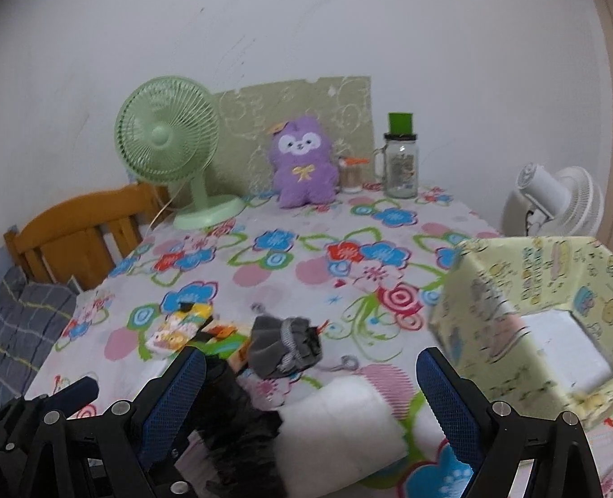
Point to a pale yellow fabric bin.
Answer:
(551,316)

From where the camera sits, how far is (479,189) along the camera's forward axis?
0.702 metres

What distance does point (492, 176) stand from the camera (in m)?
0.681

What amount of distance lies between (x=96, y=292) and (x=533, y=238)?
603 mm

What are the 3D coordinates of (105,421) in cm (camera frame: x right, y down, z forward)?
(-5.9, 4.8, 5.3)

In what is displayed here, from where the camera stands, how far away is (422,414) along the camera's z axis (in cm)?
16.8

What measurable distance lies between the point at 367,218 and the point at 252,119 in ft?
1.272

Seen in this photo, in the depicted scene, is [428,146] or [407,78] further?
[428,146]

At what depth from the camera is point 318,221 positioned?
0.505m

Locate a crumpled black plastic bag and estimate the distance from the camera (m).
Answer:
[240,442], 0.127 m

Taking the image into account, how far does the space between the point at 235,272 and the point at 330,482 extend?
0.300m

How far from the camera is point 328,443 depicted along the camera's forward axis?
0.464 ft

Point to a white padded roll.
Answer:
[339,433]

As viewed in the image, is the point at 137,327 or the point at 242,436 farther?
the point at 137,327

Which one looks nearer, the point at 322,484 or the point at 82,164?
the point at 322,484

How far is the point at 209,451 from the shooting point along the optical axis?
12.7 cm

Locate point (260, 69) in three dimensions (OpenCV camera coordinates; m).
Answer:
(-0.112, -0.442, 0.569)

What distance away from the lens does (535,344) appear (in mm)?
95

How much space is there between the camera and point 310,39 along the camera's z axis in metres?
0.534

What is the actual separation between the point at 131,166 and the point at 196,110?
0.175 m
